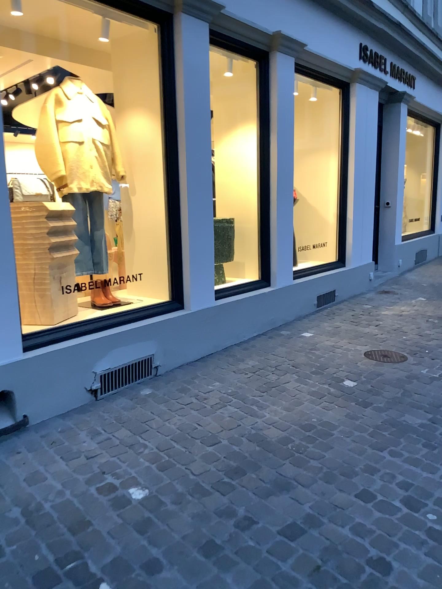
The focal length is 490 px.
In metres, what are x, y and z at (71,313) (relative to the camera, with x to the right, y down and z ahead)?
(-1.05, 0.18, 3.44)

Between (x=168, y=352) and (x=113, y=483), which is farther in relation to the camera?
(x=168, y=352)

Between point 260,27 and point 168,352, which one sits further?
point 260,27

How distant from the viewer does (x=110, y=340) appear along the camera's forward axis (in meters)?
3.27

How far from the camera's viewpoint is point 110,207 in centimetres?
400

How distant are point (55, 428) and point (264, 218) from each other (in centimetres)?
284

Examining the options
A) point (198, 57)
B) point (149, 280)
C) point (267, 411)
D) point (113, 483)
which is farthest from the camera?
point (149, 280)

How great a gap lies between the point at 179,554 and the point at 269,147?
372 cm

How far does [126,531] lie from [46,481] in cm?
56

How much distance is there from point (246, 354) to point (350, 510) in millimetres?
2063

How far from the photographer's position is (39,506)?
208 centimetres

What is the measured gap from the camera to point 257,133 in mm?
4668

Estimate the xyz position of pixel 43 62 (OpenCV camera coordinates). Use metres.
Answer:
(-1.09, -1.39, 3.02)

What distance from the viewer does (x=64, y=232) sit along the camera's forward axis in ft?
10.8

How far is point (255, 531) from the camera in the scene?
1925 mm

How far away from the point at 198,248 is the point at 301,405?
1.48m

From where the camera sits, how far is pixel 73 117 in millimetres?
3574

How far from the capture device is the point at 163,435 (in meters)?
2.70

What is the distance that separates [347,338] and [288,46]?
2779 millimetres

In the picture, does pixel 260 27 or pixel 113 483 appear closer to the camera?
pixel 113 483

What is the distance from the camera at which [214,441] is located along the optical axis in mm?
2627

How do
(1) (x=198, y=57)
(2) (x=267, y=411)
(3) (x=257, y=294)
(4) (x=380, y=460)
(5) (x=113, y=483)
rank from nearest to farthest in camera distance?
(5) (x=113, y=483)
(4) (x=380, y=460)
(2) (x=267, y=411)
(1) (x=198, y=57)
(3) (x=257, y=294)

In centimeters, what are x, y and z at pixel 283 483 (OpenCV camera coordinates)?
(29, 90, 225)
